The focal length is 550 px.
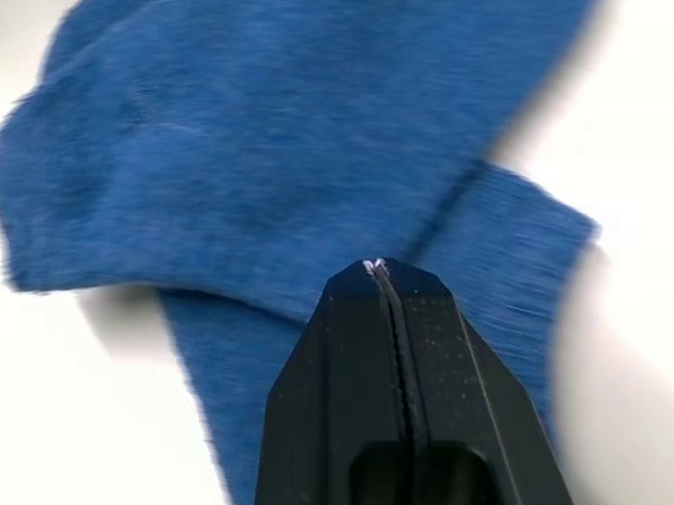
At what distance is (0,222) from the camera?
118mm

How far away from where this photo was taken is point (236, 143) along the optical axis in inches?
4.41

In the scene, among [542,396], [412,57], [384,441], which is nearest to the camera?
[384,441]

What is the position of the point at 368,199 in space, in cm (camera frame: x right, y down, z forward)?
(0.6, -1.1, 11.1)

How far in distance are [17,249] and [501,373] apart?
0.10 metres

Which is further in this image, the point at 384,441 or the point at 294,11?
the point at 294,11

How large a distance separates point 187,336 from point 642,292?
94 mm

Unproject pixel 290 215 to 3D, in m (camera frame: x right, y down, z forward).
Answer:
(-0.009, -0.007, 0.110)

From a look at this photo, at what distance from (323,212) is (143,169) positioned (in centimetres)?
3.8

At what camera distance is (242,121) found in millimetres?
114

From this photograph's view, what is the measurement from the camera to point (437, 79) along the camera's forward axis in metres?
0.13

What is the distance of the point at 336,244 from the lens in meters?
0.11

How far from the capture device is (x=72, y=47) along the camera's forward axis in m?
0.14

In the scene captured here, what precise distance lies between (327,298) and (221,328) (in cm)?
3.8

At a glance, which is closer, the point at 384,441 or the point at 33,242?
the point at 384,441

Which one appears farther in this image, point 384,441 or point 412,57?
point 412,57

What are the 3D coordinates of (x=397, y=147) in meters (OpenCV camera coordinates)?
(0.013, -0.023, 0.116)

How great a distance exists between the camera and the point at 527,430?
62 mm

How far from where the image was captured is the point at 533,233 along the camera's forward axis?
0.363 ft

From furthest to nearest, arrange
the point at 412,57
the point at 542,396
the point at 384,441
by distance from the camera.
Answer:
1. the point at 412,57
2. the point at 542,396
3. the point at 384,441

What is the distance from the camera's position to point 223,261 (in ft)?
0.35

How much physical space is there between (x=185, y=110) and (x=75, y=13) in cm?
5.8

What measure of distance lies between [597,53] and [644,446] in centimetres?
9.7
